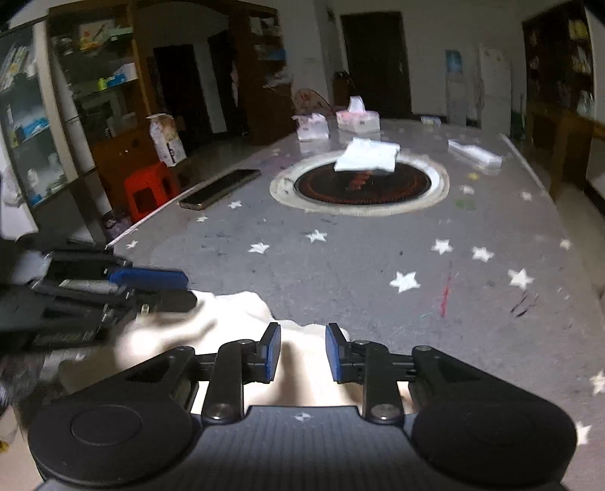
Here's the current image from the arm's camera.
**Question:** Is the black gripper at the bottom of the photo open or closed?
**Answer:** The gripper is open, with a gap between its two fingertips.

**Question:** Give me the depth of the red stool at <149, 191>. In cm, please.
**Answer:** about 176.9 cm

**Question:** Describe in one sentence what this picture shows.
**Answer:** A robot gripper faces a pale crumpled cloth at the edge of a grey table decorated with white stars, in a room with cabinets and a red stool.

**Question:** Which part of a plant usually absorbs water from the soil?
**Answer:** The roots usually absorb water from the soil.

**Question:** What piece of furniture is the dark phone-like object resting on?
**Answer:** The grey table

